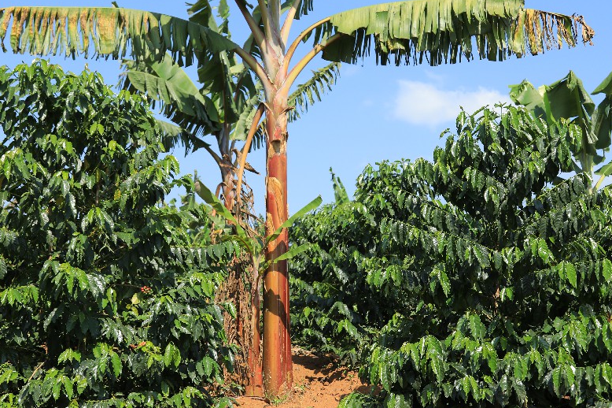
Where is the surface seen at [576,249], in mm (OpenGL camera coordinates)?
(2574, -431, -6677)

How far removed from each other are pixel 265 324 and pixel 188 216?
226cm

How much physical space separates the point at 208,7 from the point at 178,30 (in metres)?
1.70

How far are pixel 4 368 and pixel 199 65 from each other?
4464 mm

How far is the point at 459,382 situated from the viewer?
6473 millimetres

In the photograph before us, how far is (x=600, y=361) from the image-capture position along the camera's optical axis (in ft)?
21.9

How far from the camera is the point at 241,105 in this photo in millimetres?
11420

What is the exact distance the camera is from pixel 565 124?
22.9ft

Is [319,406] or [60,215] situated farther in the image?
[319,406]

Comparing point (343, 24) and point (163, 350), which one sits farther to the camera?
point (343, 24)

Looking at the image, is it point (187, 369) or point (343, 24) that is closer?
point (187, 369)

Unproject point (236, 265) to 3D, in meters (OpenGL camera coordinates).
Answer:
(-0.85, -0.75, -8.46)

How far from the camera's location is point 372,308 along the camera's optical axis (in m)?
10.4

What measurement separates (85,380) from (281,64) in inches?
179

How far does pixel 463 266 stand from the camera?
6790 millimetres

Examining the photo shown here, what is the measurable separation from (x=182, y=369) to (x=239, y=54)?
165 inches

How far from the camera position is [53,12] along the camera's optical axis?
8172 millimetres

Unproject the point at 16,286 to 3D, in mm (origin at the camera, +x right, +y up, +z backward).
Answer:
(-2717, -771, -6458)

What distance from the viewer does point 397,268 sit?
7086 millimetres

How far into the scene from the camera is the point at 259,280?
352 inches

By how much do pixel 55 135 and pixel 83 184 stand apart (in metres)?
0.55
